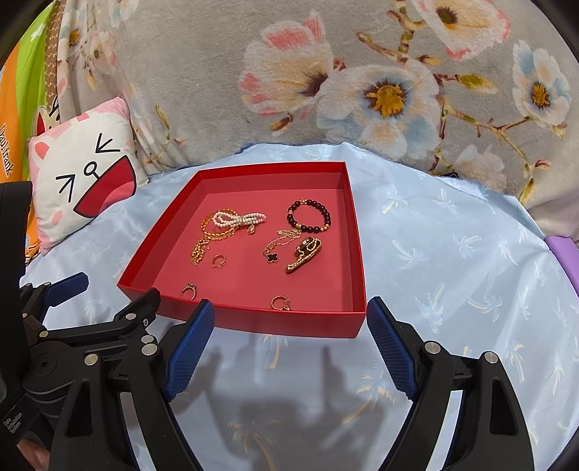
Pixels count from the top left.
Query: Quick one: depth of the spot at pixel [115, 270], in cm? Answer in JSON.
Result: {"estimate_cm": 27.0}
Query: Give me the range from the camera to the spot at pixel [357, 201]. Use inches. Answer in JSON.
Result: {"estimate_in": 12.4}
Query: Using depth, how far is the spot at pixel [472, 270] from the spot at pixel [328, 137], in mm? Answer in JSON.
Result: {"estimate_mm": 326}
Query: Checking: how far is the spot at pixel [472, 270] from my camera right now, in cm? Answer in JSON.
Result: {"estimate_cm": 20.9}
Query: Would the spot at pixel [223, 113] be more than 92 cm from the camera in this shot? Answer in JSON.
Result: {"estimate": false}
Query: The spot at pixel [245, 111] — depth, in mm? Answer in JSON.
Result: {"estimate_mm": 393}
